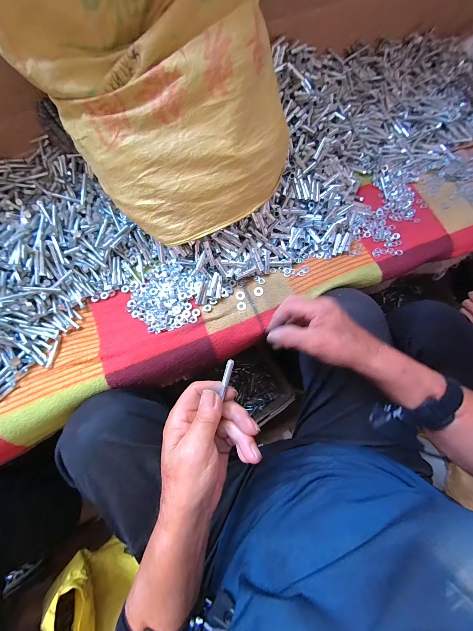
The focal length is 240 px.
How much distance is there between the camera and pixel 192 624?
0.764ft

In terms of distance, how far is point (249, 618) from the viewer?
0.21 m

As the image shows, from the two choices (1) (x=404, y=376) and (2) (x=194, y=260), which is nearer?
(1) (x=404, y=376)

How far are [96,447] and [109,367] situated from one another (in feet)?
0.38

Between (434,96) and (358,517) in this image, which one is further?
(434,96)

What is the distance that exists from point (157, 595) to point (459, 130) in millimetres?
955

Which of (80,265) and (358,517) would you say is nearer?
(358,517)

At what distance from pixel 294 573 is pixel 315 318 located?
0.26 metres

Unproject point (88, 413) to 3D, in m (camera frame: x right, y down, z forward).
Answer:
(-0.221, 0.147, 0.364)

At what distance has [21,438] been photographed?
1.295 ft

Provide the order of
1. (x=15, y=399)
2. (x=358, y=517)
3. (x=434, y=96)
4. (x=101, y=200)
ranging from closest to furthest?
1. (x=358, y=517)
2. (x=15, y=399)
3. (x=101, y=200)
4. (x=434, y=96)

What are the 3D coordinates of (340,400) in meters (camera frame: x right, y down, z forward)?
(0.175, 0.143, 0.411)

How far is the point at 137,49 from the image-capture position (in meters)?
0.28

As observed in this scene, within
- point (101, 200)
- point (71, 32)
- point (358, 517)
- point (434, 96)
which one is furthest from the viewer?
point (434, 96)

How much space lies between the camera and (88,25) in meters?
0.28

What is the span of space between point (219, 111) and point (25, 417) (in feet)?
1.74

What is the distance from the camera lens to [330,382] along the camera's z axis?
1.389ft

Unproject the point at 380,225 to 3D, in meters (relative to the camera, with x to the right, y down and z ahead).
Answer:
(0.293, -0.182, 0.497)

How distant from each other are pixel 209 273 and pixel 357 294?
0.858 ft

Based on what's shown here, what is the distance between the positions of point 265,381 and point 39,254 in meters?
0.62

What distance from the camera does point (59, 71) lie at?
0.952ft

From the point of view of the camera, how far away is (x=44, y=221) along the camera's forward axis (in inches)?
16.26

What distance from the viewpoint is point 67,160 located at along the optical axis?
0.44 metres
